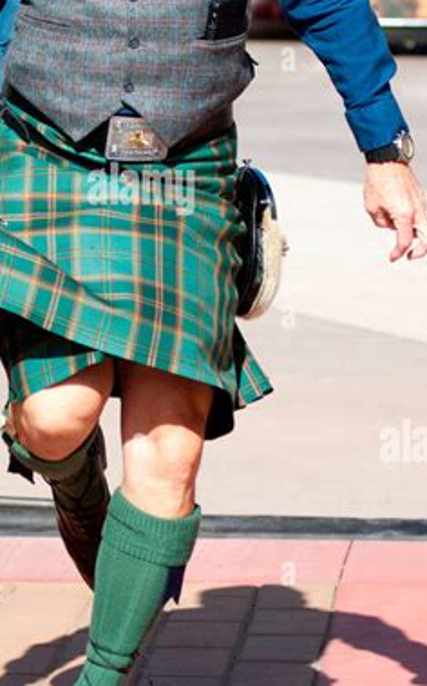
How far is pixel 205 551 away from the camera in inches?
237

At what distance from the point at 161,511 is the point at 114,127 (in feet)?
1.99

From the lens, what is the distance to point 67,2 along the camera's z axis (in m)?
4.38

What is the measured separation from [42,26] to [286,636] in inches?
60.8

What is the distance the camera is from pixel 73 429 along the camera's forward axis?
4418 mm

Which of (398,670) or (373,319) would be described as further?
(373,319)

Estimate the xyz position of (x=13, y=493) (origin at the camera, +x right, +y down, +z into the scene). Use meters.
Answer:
(-0.47, 0.36, 6.66)

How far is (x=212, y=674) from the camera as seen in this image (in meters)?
5.23

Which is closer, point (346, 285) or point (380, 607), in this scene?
point (380, 607)

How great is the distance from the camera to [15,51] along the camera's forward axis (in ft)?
14.6

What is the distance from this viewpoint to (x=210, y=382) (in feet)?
14.3

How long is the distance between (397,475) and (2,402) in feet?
4.25

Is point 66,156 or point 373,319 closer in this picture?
point 66,156

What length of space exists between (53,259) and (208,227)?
0.26 m

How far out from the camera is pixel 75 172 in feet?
14.4

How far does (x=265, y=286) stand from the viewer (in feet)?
15.1

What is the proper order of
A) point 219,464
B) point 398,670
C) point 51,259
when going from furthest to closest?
point 219,464
point 398,670
point 51,259

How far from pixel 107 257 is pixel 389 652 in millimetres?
1309

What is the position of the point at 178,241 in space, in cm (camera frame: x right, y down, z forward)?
(-6, -16, 440)

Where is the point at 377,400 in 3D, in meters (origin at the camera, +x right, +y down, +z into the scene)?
(0.44, 0.15, 7.52)

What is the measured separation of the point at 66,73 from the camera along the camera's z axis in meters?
4.38

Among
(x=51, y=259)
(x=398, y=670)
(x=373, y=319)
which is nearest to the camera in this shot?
(x=51, y=259)

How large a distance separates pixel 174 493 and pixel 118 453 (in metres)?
2.69
